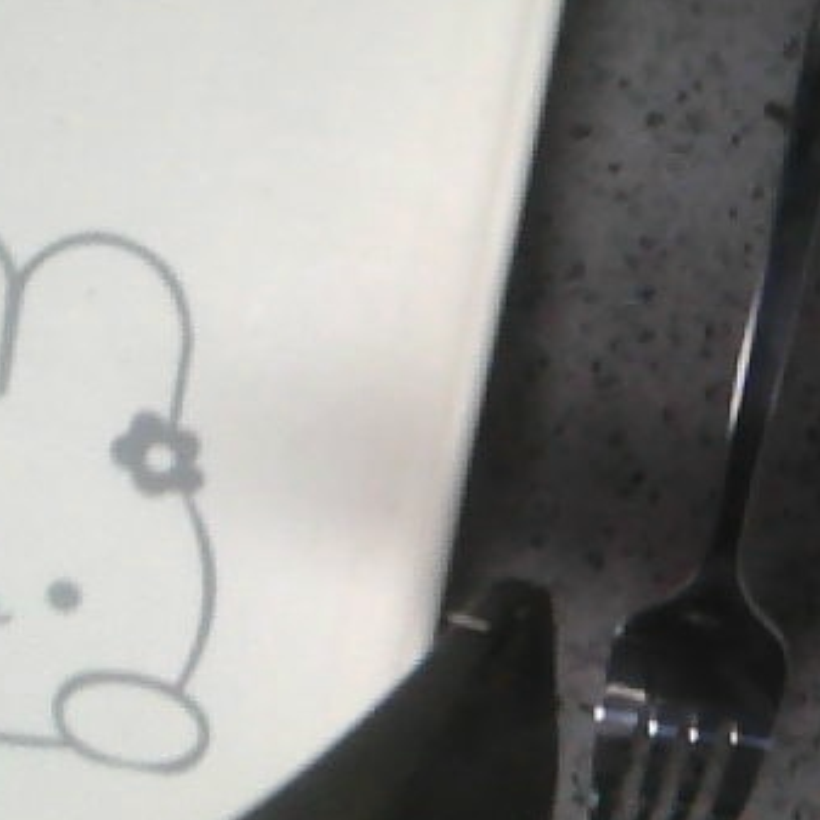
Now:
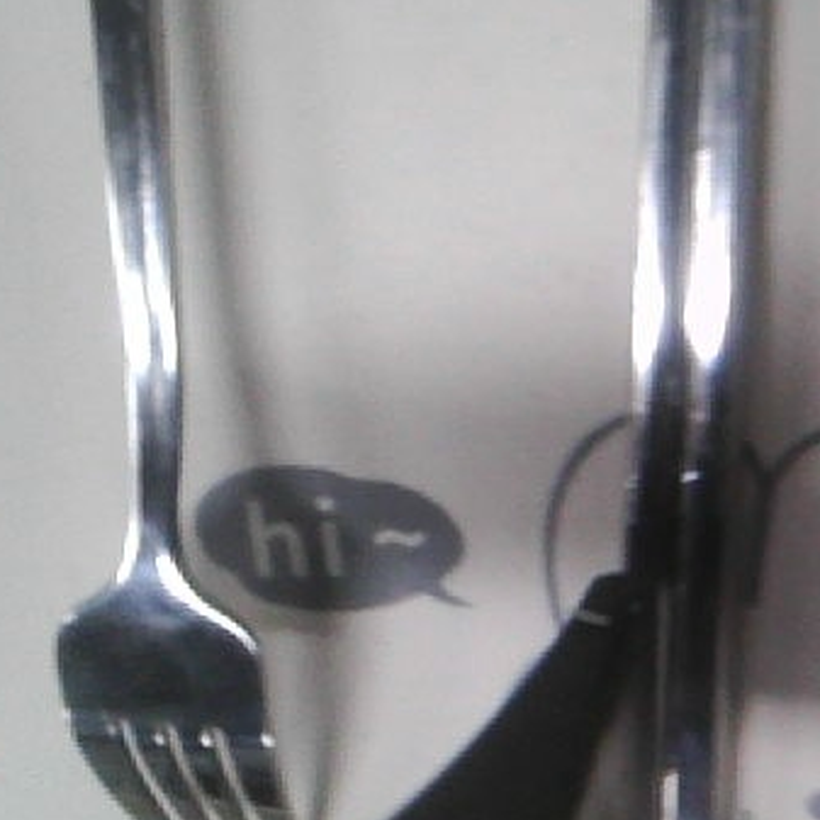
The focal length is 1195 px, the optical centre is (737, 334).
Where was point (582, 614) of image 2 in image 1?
on the gripper
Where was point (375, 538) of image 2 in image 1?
out of view
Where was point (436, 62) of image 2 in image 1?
out of view
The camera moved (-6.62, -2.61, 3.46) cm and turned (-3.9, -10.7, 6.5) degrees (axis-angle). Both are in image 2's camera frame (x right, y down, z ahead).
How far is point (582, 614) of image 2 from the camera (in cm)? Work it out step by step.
Match in image 1: it moves with the camera, so can't triangulate
Depth ≈ 10.3 cm
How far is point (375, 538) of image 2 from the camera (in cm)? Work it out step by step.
Match in image 1: out of view, so can't triangulate
Depth ≈ 14.4 cm
